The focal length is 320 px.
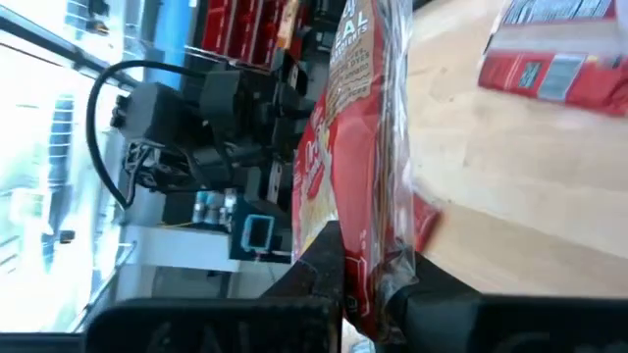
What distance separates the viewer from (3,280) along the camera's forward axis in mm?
3104

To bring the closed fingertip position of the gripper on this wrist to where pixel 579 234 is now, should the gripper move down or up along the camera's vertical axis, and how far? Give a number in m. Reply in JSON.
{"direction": "down", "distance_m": 0.026}

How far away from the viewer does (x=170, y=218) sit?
457.6cm

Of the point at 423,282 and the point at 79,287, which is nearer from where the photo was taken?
the point at 423,282

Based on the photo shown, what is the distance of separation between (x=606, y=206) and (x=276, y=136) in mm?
275

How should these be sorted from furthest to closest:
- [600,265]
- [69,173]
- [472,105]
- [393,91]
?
1. [69,173]
2. [472,105]
3. [600,265]
4. [393,91]

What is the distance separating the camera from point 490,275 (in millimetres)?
322

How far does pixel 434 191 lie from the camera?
42.8 cm

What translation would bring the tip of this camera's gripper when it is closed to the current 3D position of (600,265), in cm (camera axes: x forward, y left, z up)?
(12.6, -20.3, -4.6)

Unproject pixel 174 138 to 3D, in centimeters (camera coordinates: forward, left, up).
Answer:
(31.4, 14.0, 4.1)

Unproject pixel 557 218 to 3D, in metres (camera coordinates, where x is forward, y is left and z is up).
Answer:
(0.269, -0.208, -0.033)

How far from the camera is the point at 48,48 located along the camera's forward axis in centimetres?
219.0

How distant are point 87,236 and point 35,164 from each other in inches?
50.02

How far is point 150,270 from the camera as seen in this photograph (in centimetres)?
486.7

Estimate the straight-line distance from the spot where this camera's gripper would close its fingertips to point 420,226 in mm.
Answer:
352

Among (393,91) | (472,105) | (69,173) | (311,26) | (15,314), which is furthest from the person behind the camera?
(69,173)

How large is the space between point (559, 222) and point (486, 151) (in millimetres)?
112

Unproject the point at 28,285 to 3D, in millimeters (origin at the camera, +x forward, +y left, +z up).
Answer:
(3371, 3072, -1141)

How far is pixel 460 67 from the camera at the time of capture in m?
0.418

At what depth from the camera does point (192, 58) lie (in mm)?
4165

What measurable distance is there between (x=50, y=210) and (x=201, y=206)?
2.230m

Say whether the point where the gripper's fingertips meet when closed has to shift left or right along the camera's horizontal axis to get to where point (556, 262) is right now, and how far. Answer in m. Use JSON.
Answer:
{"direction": "right", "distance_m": 0.193}

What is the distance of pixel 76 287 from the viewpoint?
4.042m

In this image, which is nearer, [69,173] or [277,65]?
[277,65]

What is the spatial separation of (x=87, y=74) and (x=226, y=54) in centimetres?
165.5

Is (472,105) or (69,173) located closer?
(472,105)

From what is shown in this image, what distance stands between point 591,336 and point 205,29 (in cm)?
472.4
